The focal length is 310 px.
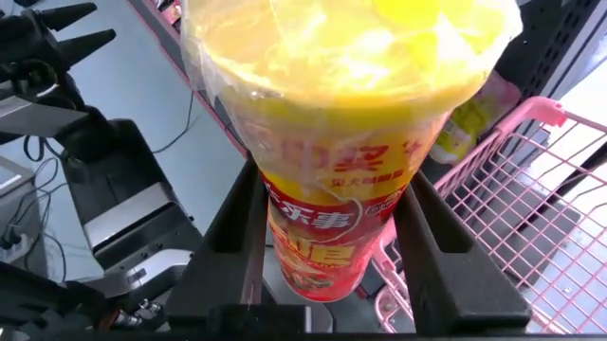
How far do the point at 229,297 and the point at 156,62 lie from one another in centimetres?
200.2

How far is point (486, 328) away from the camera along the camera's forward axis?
0.220 ft

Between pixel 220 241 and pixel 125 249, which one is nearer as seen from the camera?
pixel 220 241

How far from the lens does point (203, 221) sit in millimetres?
1273

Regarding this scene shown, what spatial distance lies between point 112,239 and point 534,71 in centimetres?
66.7

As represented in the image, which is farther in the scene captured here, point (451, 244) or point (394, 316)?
point (394, 316)

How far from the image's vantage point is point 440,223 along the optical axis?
90 millimetres

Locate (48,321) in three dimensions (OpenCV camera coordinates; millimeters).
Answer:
(-246, 147, 300)

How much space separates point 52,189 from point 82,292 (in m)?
1.58

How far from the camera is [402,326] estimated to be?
85.1 cm

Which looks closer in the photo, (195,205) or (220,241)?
(220,241)

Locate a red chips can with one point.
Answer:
(338, 142)

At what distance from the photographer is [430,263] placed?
81 millimetres

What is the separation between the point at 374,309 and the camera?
35.72 inches

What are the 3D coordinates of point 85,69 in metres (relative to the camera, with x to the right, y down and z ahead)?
(-1.345, -0.632, 1.919)

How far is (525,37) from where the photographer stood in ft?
1.34

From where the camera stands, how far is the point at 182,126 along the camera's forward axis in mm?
1496

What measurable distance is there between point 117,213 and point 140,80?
1487mm
